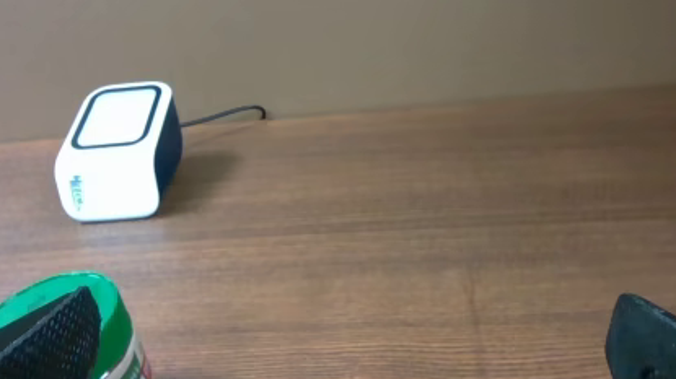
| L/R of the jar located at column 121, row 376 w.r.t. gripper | left |
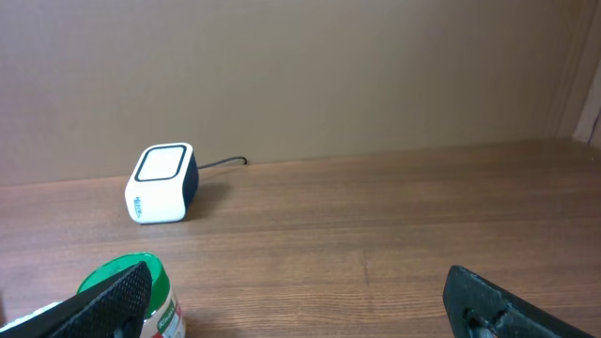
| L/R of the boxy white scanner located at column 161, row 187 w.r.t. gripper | left |
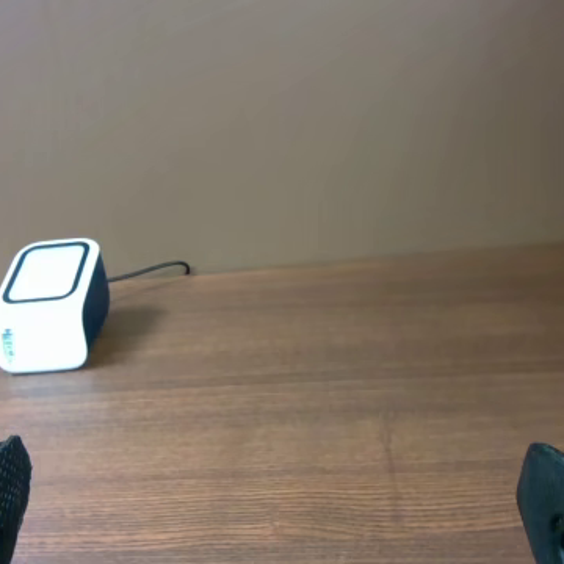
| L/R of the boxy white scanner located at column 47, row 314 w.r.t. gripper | left |
